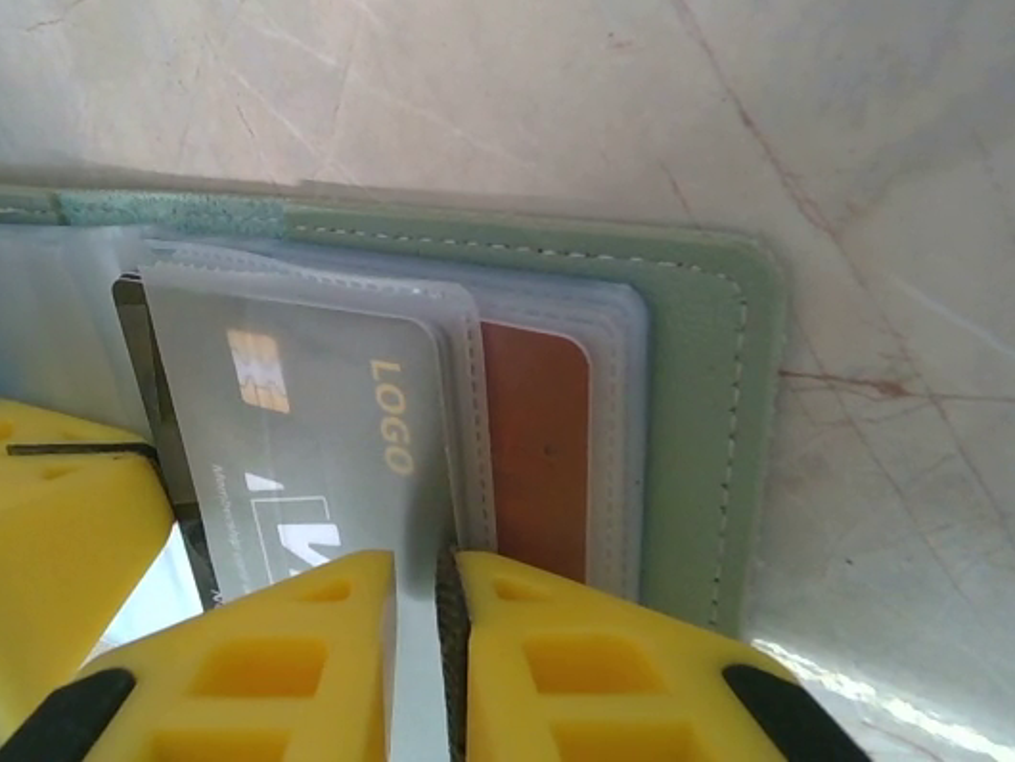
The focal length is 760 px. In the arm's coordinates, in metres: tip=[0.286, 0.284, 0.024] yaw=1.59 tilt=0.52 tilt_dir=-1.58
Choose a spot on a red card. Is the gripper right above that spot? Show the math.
Red card: pixel (537, 437)
Spot straight below the gripper: (431, 578)
Error right in the image ≈ 0.011 m
Error up in the image ≈ 0.024 m
Image right, in the arm's axes = (cos(yaw), sin(yaw)) = (cos(1.59), sin(1.59)) = (-0.019, 1.000)
Image up, in the arm's axes = (-sin(yaw), cos(yaw)) = (-1.000, -0.019)
Move = error right × image right + error up × image up = 0.011 × (-0.019, 1.000) + 0.024 × (-1.000, -0.019) = (-0.024, 0.011) m
Goal = tip + move = (0.286, 0.284) + (-0.024, 0.011) = (0.262, 0.295) m
Length of the move = √((-0.024)² + 0.011²) = 0.026 m
Lined up (within 0.02 m)? 0.026 ≥ 0.02, so no
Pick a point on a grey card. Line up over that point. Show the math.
Grey card: pixel (297, 429)
Spot straight below the gripper: (431, 578)
Error right in the image ≈ -0.020 m
Error up in the image ≈ 0.016 m
Image right, in the arm's axes = (cos(yaw), sin(yaw)) = (cos(1.59), sin(1.59)) = (-0.019, 1.000)
Image up, in the arm's axes = (-sin(yaw), cos(yaw)) = (-1.000, -0.019)
Move = error right × image right + error up × image up = -0.020 × (-0.019, 1.000) + 0.016 × (-1.000, -0.019) = (-0.016, -0.020) m
Goal = tip + move = (0.286, 0.284) + (-0.016, -0.020) = (0.270, 0.264) m
Length of the move = √((-0.016)² + (-0.020)²) = 0.026 m
Lined up before the move (within 0.02 m)? 0.026 ≥ 0.02, so no
